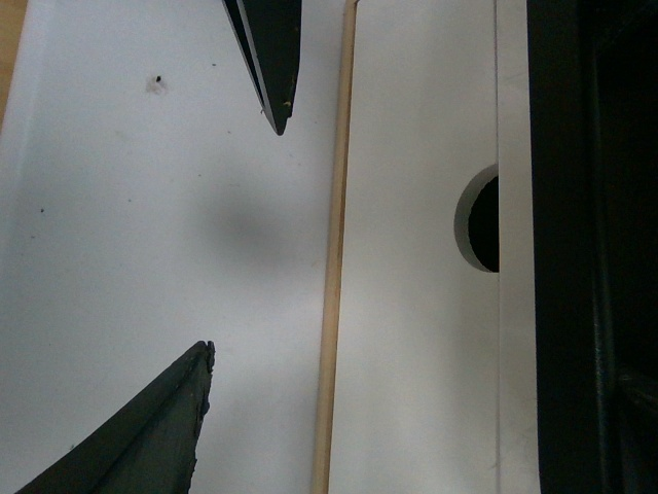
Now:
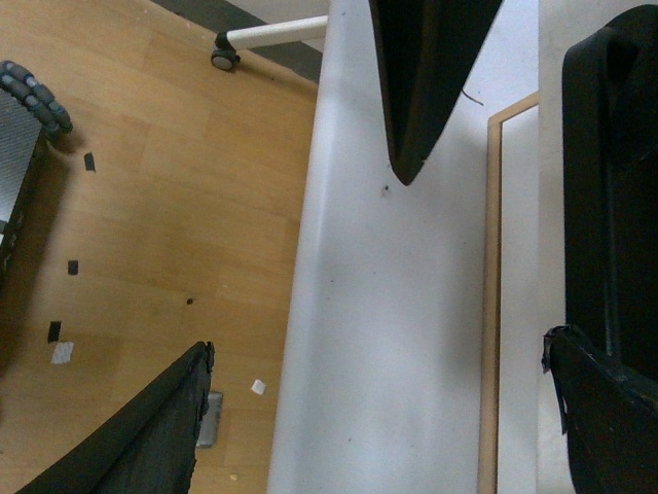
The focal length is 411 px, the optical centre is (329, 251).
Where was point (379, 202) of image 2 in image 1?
[144, 98]
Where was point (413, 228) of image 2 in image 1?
[207, 139]
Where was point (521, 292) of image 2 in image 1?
[363, 223]
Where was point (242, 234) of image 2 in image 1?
hidden
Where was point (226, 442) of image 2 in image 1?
hidden
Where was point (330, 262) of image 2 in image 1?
[39, 183]
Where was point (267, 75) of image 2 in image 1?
hidden
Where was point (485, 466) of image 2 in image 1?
[319, 462]
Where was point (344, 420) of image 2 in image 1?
[63, 418]
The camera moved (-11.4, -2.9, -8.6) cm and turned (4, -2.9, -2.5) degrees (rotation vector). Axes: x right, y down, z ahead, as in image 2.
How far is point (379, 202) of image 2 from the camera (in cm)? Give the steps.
In image 1: (144, 98)
Lens distortion: small
Corrected for the turn = (144, 98) rotated by (-4, 2.9, 2.5) degrees = (178, 126)
Shift in x = 178 − 379 = -201 px
Pixels from centre = 178 − 329 = -151 px
Depth = (focal length × move right − pixels from centre × move ahead) ÷ shift = (411 × (-11.4) − (-151) × (-8.6)) ÷ (-201) = (-4685.4 − 1298.6) ÷ (-201) = -5984 ÷ (-201) = 29.8 cm
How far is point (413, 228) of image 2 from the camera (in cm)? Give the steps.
In image 1: (207, 139)
Lens distortion: small
Corrected for the turn = (207, 139) rotated by (-4, 2.9, 2.5) degrees = (235, 166)
Shift in x = 235 − 413 = -178 px
Pixels from centre = 235 − 329 = -94 px
Depth = (focal length × move right − pixels from centre × move ahead) ÷ shift = (411 × (-11.4) − (-94) × (-8.6)) ÷ (-178) = (-4685.4 − 808.4) ÷ (-178) = -5493.8 ÷ (-178) = 30.9 cm
